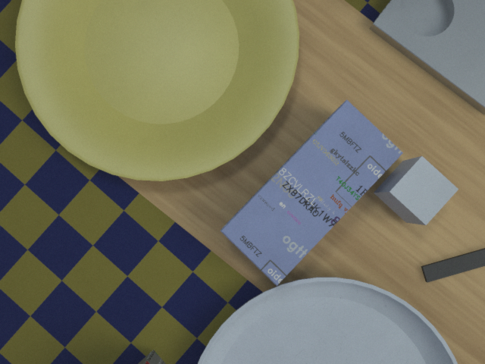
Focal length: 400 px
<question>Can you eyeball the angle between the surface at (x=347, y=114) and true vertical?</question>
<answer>90 degrees</answer>
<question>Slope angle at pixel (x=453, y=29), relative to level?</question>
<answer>1 degree</answer>
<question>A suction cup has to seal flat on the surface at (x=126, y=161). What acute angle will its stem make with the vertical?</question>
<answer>21 degrees</answer>
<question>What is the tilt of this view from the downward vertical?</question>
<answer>3 degrees</answer>
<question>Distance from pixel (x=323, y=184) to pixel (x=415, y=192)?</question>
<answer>71 mm</answer>
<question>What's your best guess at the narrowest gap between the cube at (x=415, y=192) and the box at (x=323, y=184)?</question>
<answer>14 mm</answer>
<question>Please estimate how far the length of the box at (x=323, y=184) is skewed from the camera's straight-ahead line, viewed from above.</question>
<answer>43 degrees</answer>
